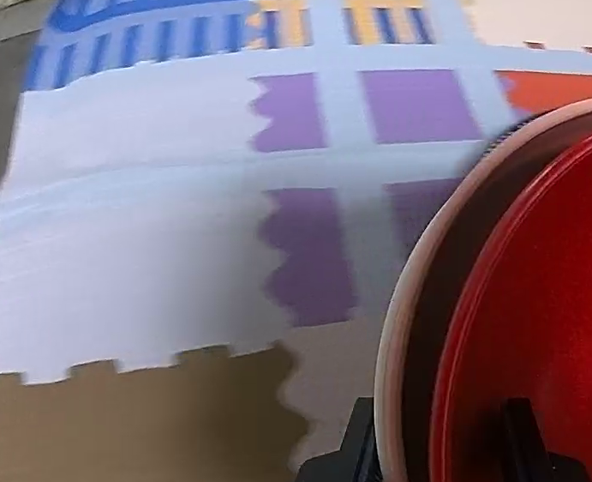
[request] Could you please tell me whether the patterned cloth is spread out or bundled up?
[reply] The patterned cloth is spread out flat.
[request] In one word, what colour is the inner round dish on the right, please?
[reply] Red
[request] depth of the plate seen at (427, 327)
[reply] Around 3.2 in.
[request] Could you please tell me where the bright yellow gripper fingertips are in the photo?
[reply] At the bottom, but they're black, not yellow.
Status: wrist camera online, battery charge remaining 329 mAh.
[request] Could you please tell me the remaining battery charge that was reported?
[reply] 329 mAh
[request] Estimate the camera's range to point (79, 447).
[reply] Around 8.0 in.
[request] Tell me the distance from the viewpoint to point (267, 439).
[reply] Around 8.0 in.
